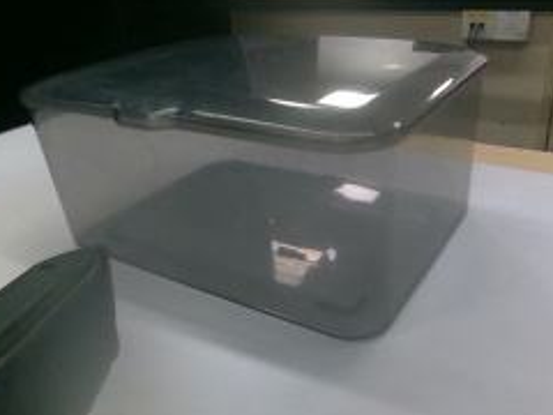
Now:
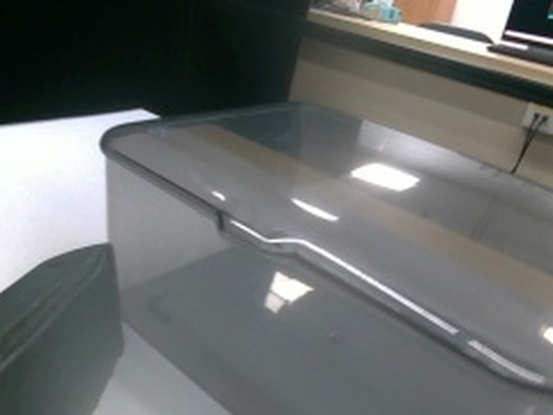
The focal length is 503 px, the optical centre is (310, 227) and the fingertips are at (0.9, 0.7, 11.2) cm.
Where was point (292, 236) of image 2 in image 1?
[167, 107]
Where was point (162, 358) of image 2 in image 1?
[144, 272]
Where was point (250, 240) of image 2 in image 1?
[139, 125]
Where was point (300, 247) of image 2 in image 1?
[174, 113]
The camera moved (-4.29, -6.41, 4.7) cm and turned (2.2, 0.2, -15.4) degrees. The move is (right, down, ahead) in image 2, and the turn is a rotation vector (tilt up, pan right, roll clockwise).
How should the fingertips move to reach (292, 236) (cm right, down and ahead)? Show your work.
Same point in image 1: (167, 107)
Lens distortion: small
Corrected for the turn = (167, 107) rotated by (-2.2, -0.2, 15.4) degrees = (201, 93)
Shift in y = 93 − 236 = -143 px
Pixels from centre = 93 − 227 = -134 px
Depth = (focal length × move down − pixels from centre × move ahead) ÷ shift = (503 × (-6.41) − (-134) × 4.7) ÷ (-143) = (-3224.23 − (-629.8)) ÷ (-143) = -2594.43 ÷ (-143) = 18.1 cm
Right of the camera = (x − centre x) × depth ÷ focal length = (292 − 310) × 18.1 ÷ 503 = -0.6 cm
Down from the camera = (y − centre y) × depth ÷ focal length = (236 − 227) × 18.1 ÷ 503 = 0.3 cm
Offset = (right, down, depth) − fingertips = (-0.6, 0.3, 18.1) − (0.9, 0.7, 11.2) = (-1.5, -0.4, 6.9) cm
Would the fingertips close on that exact spot? no
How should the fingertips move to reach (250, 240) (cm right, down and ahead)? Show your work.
Same point in image 1: (139, 125)
Lens distortion: small
Corrected for the turn = (139, 125) rotated by (-2.2, -0.2, 15.4) degrees = (169, 103)
Shift in y = 103 − 240 = -137 px
Pixels from centre = 103 − 227 = -124 px
Depth = (focal length × move down − pixels from centre × move ahead) ÷ shift = (503 × (-6.41) − (-124) × 4.7) ÷ (-137) = (-3224.23 − (-582.8)) ÷ (-137) = -2641.43 ÷ (-137) = 19.3 cm
Right of the camera = (x − centre x) × depth ÷ focal length = (250 − 310) × 19.3 ÷ 503 = -2.3 cm
Down from the camera = (y − centre y) × depth ÷ focal length = (240 − 227) × 19.3 ÷ 503 = 0.5 cm
Offset = (right, down, depth) − fingertips = (-2.3, 0.5, 19.3) − (0.9, 0.7, 11.2) = (-3.2, -0.2, 8.1) cm
Would the fingertips close on that exact spot? no
